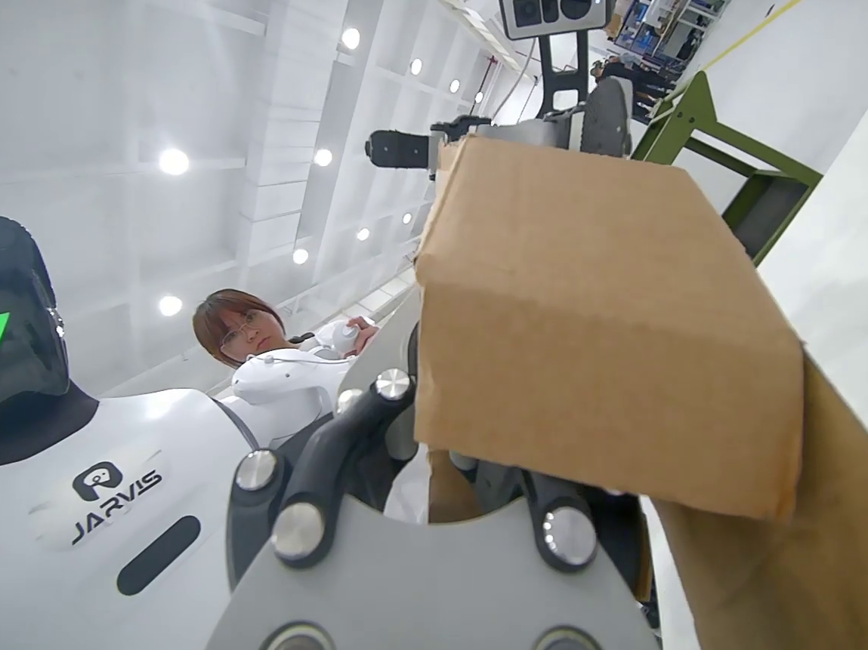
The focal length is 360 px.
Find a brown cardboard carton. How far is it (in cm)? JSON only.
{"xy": [590, 281], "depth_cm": 7.1}
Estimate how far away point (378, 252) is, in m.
6.29
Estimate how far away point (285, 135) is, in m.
3.87
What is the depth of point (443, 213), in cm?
8.6
